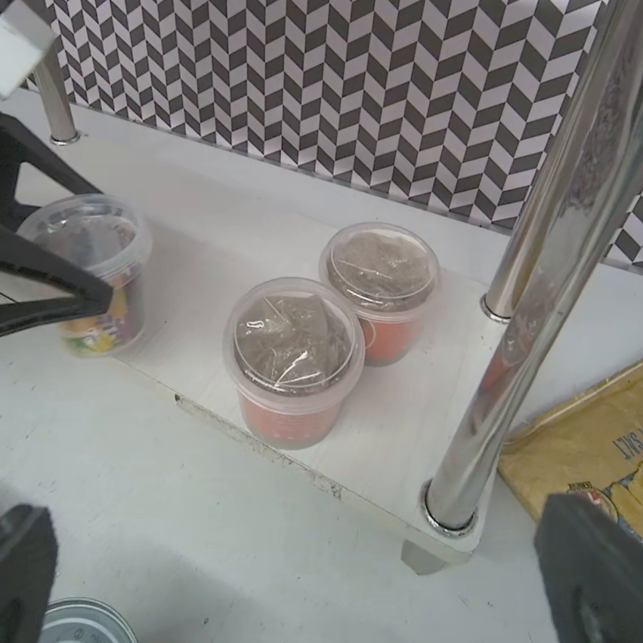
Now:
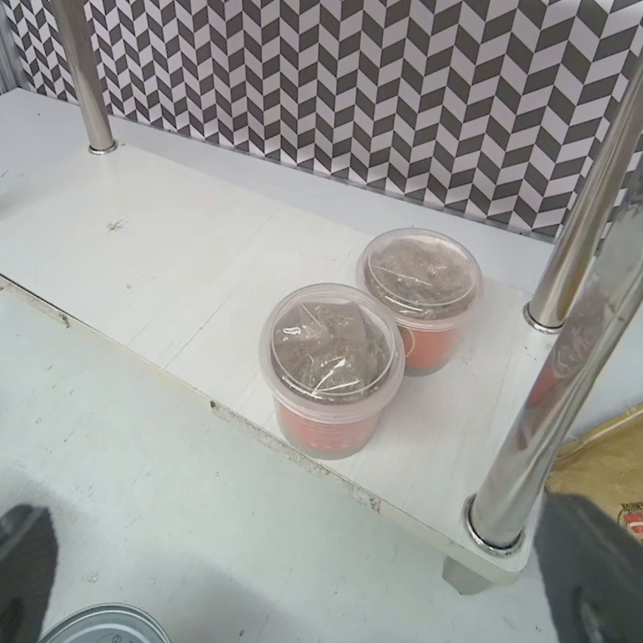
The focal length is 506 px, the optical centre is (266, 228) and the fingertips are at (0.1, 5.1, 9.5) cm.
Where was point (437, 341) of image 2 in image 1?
[397, 333]
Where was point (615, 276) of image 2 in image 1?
[557, 268]
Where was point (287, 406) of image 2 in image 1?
[250, 398]
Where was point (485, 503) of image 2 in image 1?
[440, 487]
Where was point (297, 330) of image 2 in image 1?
[259, 324]
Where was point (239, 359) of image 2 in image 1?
[203, 353]
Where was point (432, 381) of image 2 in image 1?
[392, 371]
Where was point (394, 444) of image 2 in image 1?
[355, 433]
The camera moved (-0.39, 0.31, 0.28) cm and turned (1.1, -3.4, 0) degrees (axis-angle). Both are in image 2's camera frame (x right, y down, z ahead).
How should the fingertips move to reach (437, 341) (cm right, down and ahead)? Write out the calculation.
Same point in image 1: (397, 333)
Lens distortion: small
Corrected for the turn = (397, 333) rotated by (-1.1, 3.4, 0) degrees = (430, 345)
Parallax in x = 430 - 437 = -7 px, too small to triangulate
Depth ≈ 31.0 cm
Right of the camera ≈ 10.4 cm
Down from the camera ≈ 6.4 cm
From the fingertips = (right, down, depth) - fingertips = (10.4, 6.4, 31.0) - (0.1, 5.1, 9.5) = (10.3, 1.3, 21.5) cm
Between the fingers? no
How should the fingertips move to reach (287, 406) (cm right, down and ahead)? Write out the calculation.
Same point in image 1: (250, 398)
Lens distortion: small
Corrected for the turn = (250, 398) rotated by (-1.1, 3.4, 0) degrees = (280, 409)
Parallax in x = 280 - 287 = -7 px, too small to triangulate
Depth ≈ 26.0 cm
Right of the camera ≈ 1.0 cm
Down from the camera ≈ 8.5 cm
From the fingertips = (right, down, depth) - fingertips = (1.0, 8.5, 26.0) - (0.1, 5.1, 9.5) = (0.9, 3.4, 16.5) cm
Between the fingers? no
